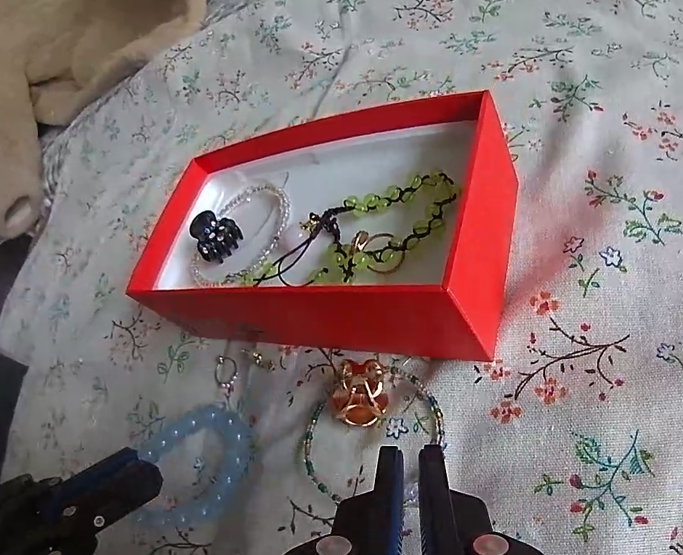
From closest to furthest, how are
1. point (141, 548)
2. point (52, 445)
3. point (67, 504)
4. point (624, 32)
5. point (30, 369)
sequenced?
point (67, 504) → point (141, 548) → point (624, 32) → point (52, 445) → point (30, 369)

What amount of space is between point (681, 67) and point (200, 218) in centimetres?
28.1

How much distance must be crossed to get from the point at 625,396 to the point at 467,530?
0.09m

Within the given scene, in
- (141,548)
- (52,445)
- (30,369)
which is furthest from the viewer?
(30,369)

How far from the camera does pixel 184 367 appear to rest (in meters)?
0.26

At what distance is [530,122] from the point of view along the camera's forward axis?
0.717ft

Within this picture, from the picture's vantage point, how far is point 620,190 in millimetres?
171

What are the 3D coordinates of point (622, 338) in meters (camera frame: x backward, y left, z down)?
(-0.145, -0.106, 0.020)

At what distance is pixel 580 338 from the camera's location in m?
0.15

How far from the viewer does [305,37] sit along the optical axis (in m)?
0.40

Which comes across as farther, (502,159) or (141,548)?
(141,548)

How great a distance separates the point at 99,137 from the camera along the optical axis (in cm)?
58.6

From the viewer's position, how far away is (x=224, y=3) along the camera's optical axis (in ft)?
1.84

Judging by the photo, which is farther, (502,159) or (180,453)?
(180,453)

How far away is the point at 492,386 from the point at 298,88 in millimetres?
333

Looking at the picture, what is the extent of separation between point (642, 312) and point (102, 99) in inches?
30.62

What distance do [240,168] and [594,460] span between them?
22.5cm

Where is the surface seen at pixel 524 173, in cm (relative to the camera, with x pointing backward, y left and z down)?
(-20.5, -8.8, -5.4)

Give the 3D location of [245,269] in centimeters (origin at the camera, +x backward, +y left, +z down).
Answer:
(-20.6, 4.5, -0.4)

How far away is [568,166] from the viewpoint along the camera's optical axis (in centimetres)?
19.3

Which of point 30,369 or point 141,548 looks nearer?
point 141,548

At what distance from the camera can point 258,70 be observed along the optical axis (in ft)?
1.40

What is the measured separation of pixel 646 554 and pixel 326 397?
0.472 feet
